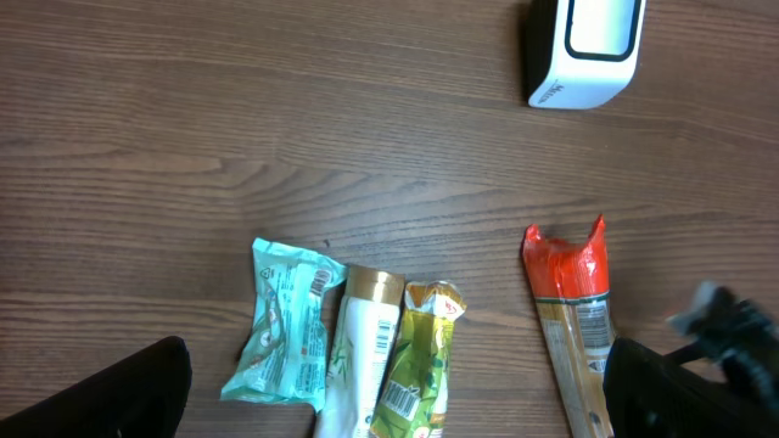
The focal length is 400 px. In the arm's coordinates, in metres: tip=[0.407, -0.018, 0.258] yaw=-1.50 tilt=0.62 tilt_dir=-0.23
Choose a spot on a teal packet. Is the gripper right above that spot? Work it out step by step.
Teal packet: at (282, 366)
Spot straight below the gripper: (329, 297)
Gap right in the image ≈ -0.024 m
Gap up in the image ≈ 0.002 m
Image right, in the arm's axes = (cos(yaw), sin(yaw)) = (cos(-1.50), sin(-1.50)) = (0.071, -0.997)
Image up, in the arm's axes = (-sin(yaw), cos(yaw)) = (0.997, 0.071)
Move = gap right × image right + gap up × image up = -0.024 × (0.071, -0.997) + 0.002 × (0.997, 0.071) = (0.000, 0.024) m
Target = tip + move = (0.407, -0.018) + (0.000, 0.024) = (0.407, 0.006) m
Distance to move = √(0.000² + 0.024²) = 0.024 m
Lined up (within 0.02 m)? 0.024 ≥ 0.02, so no
